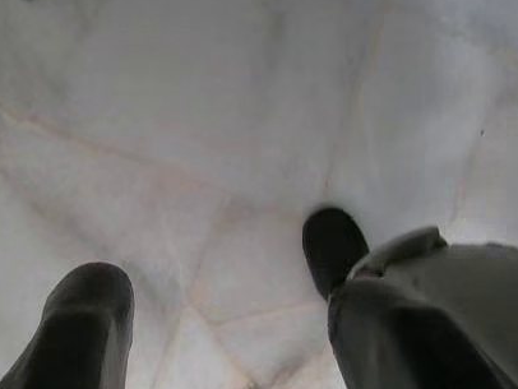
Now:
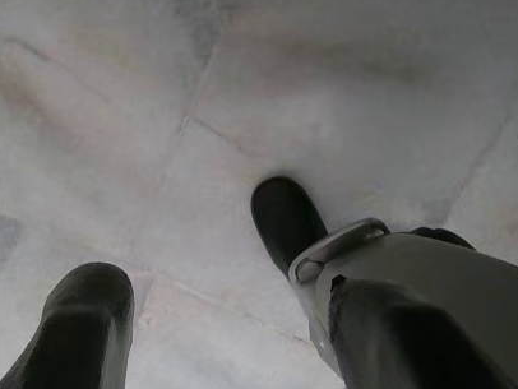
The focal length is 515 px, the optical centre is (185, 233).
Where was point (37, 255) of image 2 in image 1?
[196, 257]
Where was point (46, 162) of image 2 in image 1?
[213, 163]
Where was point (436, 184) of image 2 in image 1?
out of view
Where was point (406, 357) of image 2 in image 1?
on the gripper
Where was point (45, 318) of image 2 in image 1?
on the gripper
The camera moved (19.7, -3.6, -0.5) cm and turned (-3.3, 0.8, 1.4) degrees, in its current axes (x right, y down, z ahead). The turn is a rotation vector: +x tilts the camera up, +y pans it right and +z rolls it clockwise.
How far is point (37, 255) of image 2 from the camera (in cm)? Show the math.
Match in image 1: (196, 257)
Lens distortion: small
With the camera's turn undone = (196, 257) rotated by (3.3, -0.8, -1.4) degrees = (189, 227)
Shift in x = 189 - 37 = 152 px
Pixels from centre = 189 - 185 = 4 px
Depth = (focal length × move right - pixels from centre × move ahead) / shift = (515 × 19.7 - 4 × (-0.5)) / 152 = (10145.5 - (-2)) / 152 = 10147.5 / 152 = 66.8 cm
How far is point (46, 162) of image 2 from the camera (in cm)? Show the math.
Match in image 1: (213, 163)
Lens distortion: small
With the camera's turn undone = (213, 163) rotated by (3.3, -0.8, -1.4) degrees = (204, 132)
Shift in x = 204 - 46 = 158 px
Pixels from centre = 204 - 185 = 19 px
Depth = (focal length × move right - pixels from centre × move ahead) / shift = (515 × 19.7 - 19 × (-0.5)) / 158 = (10145.5 - (-9.5)) / 158 = 10155 / 158 = 64.3 cm
